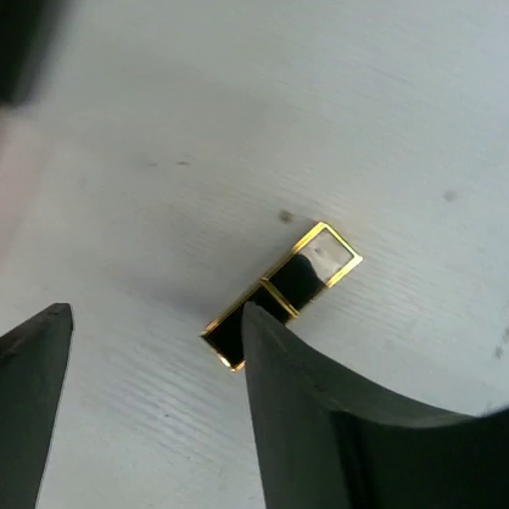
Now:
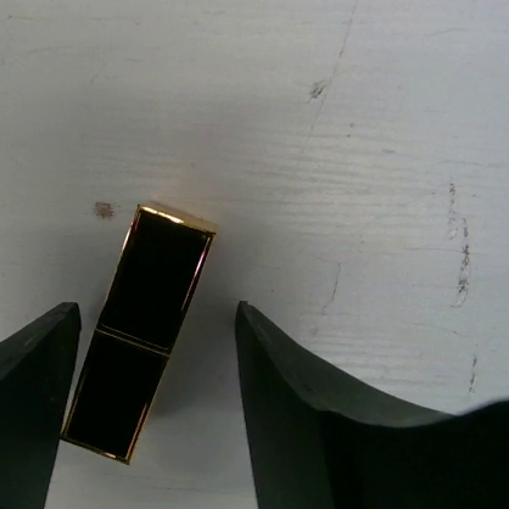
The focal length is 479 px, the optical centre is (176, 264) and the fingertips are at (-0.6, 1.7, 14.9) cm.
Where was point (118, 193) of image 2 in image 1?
[299, 210]
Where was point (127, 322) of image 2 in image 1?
[284, 285]
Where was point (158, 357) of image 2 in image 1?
[289, 314]
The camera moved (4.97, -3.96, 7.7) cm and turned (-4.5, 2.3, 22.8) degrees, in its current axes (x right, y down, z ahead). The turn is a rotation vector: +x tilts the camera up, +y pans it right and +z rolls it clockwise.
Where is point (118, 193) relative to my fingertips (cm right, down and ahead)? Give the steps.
Match in image 1: (299, 210)
Lens distortion: small
Without the rotation = (299, 210) rotated by (4.5, -2.3, -22.8) degrees = (243, 133)
Parallax in x = 243 − 118 = 125 px
Pixels from centre = 243 − 176 = 67 px
Depth = (focal length × move right − pixels from centre × move ahead) / parallax = (479 × 4.97 − 67 × 7.7) / 125 = (2380.63 − 515.9) / 125 = 1864.73 / 125 = 14.9 cm
Right of the camera = (x − centre x) × depth / focal length = (118 − 176) × 14.9 / 479 = -1.8 cm
Down from the camera = (y − centre y) × depth / focal length = (193 − 264) × 14.9 / 479 = -2.2 cm
Offset = (right, down, depth) − fingertips = (-1.8, -2.2, 14.9) − (-0.6, 1.7, 14.9) = (-1.2, -3.9, 0.0) cm
If I closed now, would that point be between the fingertips? no
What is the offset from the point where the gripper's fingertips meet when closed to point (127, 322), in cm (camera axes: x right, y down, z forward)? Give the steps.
Match in image 1: (284, 285)
Lens distortion: small
Without the rotation = (284, 285) rotated by (4.5, -2.3, -22.8) degrees = (257, 209)
Parallax in x = 257 − 127 = 130 px
Pixels from centre = 257 − 176 = 81 px
Depth = (focal length × move right − pixels from centre × move ahead) / parallax = (479 × 4.97 − 81 × 7.7) / 130 = (2380.63 − 623.7) / 130 = 1756.93 / 130 = 13.5 cm
Right of the camera = (x − centre x) × depth / focal length = (127 − 176) × 13.5 / 479 = -1.4 cm
Down from the camera = (y − centre y) × depth / focal length = (322 − 264) × 13.5 / 479 = 1.6 cm
Offset = (right, down, depth) − fingertips = (-1.4, 1.6, 13.5) − (-0.6, 1.7, 14.9) = (-0.8, -0.1, -1.4) cm
If I closed now, would that point be between the fingertips? maybe
